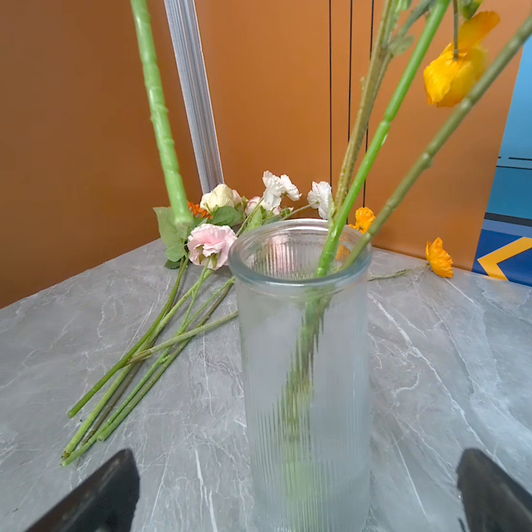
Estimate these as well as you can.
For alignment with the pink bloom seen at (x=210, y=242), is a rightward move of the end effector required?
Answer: No
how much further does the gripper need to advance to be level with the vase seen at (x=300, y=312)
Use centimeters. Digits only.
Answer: 5.3
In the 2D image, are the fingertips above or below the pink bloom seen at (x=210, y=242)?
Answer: Below
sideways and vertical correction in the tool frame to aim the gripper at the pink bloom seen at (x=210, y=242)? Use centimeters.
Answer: 12.7 left / 8.8 down
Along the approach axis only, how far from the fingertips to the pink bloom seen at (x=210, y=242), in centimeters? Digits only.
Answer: 40.4
